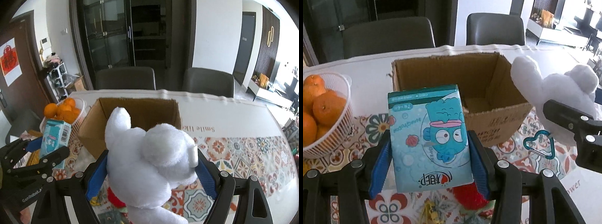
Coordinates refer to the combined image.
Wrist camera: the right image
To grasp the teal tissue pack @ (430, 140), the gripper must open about 2.0 in.
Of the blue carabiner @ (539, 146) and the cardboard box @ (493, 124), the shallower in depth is the cardboard box.
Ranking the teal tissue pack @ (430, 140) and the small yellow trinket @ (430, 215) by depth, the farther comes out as the small yellow trinket.
